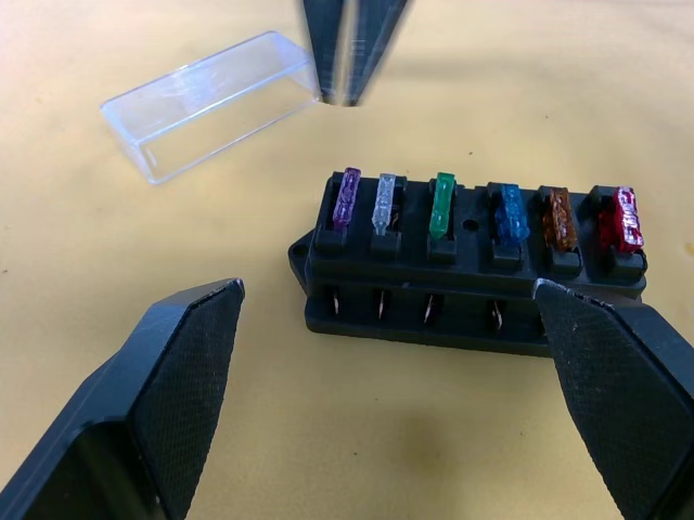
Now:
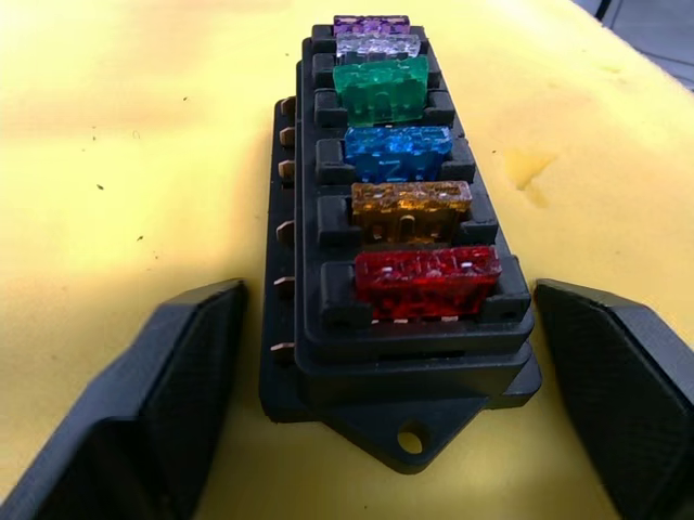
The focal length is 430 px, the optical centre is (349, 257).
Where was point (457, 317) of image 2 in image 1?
moved
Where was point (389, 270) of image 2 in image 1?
moved
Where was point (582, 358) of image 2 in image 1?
on the gripper
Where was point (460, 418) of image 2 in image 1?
on the gripper
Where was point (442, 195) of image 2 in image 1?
moved
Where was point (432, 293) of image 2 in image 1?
moved
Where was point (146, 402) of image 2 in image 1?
on the gripper
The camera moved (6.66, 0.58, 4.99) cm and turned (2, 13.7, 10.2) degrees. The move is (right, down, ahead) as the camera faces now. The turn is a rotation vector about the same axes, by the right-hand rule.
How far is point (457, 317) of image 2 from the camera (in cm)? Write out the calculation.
In image 1: it moved, so can't triangulate
Depth ≈ 7.4 cm
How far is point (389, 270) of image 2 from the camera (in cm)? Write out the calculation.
In image 1: it moved, so can't triangulate
Depth ≈ 7.0 cm
